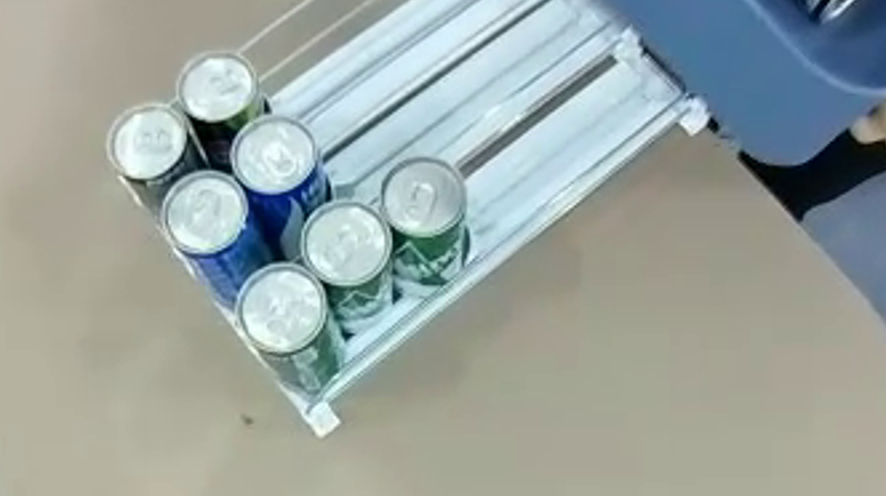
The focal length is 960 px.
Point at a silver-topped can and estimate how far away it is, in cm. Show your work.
Pixel: (284, 316)
Edge pixels: (261, 357), (328, 299)
Size in pixels = √((328 − 261)² + (357 − 299)²) = 89 px
Physical size ≈ 5.0 cm
Distance from the camera = focal length × physical size / size in pixels = 960 × 5.0 / 89 = 53.9 cm
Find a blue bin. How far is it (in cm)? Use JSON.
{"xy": [759, 70], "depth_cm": 42.3}
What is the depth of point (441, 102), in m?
0.722
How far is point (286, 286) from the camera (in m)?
0.540
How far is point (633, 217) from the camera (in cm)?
70.1
